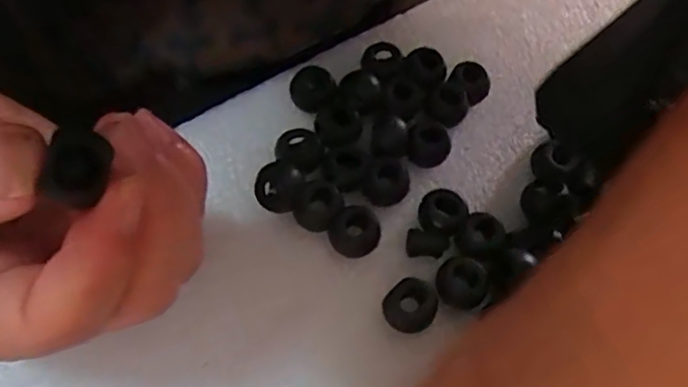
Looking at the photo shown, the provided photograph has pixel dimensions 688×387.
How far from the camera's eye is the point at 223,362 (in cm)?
19.6

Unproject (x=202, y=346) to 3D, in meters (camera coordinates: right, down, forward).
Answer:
(-0.046, 0.050, 0.198)

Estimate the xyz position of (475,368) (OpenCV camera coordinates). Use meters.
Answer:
(0.032, 0.043, 0.145)

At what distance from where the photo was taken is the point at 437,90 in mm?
238

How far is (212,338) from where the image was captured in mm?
199

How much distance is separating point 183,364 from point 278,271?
0.04 metres

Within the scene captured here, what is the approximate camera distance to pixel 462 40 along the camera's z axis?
26.8 centimetres

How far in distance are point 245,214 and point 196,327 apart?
1.67 inches

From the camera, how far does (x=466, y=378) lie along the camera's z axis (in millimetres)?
146

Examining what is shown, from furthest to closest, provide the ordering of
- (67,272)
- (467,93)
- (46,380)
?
1. (467,93)
2. (46,380)
3. (67,272)

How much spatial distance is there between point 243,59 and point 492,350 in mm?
156

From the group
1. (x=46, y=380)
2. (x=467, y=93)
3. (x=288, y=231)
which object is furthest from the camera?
(x=467, y=93)

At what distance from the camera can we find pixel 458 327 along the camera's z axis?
0.21m

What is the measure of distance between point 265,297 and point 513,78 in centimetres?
14.2

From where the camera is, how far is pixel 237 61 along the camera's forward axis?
245mm

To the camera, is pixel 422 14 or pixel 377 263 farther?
pixel 422 14

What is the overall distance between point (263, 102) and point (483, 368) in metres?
0.14

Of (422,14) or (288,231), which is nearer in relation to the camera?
(288,231)

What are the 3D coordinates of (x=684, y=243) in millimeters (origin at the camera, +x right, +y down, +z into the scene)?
(71, 11, 125)

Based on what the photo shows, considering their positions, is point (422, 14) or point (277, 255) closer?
point (277, 255)

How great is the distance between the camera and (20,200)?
0.13m

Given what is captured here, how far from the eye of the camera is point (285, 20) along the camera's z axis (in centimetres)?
23.6

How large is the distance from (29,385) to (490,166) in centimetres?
17.7
